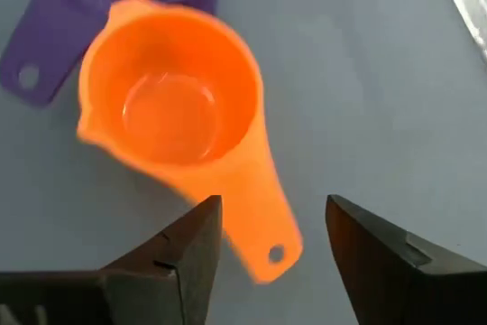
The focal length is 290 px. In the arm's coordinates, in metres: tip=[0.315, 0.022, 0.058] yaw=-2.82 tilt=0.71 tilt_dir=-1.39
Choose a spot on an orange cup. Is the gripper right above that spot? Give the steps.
Orange cup: at (171, 84)
Going straight down, the gripper lands at: (265, 229)
Gap right in the picture ≈ -0.059 m
Gap up in the picture ≈ 0.093 m
Picture right, in the arm's axes = (cos(yaw), sin(yaw)) = (cos(-2.82), sin(-2.82)) = (-0.949, -0.316)
Picture up, in the arm's axes = (-sin(yaw), cos(yaw)) = (0.316, -0.949)
Move = gap right * picture right + gap up * picture up = -0.059 * (-0.949, -0.316) + 0.093 * (0.316, -0.949) = (0.085, -0.070) m
New position = tip + move = (0.315, 0.022) + (0.085, -0.070) = (0.400, -0.048) m
Length of the move = sqrt(0.085^2 + (-0.070)^2) = 0.110 m
Lined up (within 0.02 m)? 0.110 >= 0.02, so no
